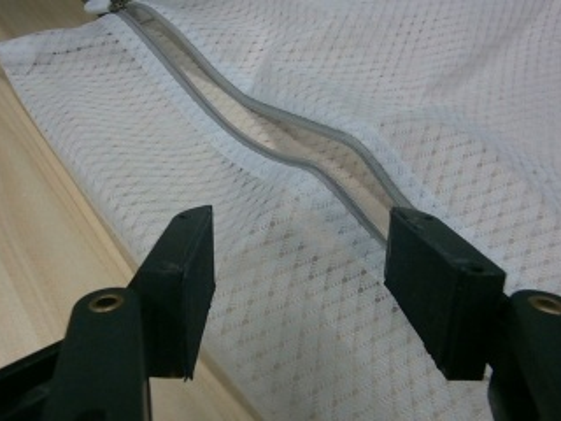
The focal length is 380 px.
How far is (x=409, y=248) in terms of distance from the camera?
0.088 m

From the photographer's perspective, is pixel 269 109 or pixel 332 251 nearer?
pixel 332 251

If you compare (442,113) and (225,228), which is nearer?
(225,228)

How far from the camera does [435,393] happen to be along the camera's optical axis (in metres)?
0.123

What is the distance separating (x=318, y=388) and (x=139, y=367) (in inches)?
3.40

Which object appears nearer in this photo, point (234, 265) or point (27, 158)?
point (234, 265)

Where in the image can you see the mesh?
[458,106]

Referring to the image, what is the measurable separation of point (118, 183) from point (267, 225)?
7.5cm

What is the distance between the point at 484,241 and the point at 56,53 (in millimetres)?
246

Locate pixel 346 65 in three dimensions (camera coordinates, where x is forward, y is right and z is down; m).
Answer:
(0.212, 0.036, -0.080)

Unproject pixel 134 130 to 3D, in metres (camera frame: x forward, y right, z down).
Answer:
(0.194, -0.076, -0.041)

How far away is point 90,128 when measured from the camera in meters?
0.191

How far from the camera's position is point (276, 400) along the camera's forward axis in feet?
0.407

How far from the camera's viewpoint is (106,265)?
15.0 cm

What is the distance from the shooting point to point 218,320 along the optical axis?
13.7 cm

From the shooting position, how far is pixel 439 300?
0.075 m

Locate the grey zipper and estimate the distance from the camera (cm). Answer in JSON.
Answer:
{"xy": [307, 125], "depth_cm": 17.2}

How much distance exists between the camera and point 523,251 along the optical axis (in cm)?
15.2

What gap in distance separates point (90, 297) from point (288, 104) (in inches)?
5.61
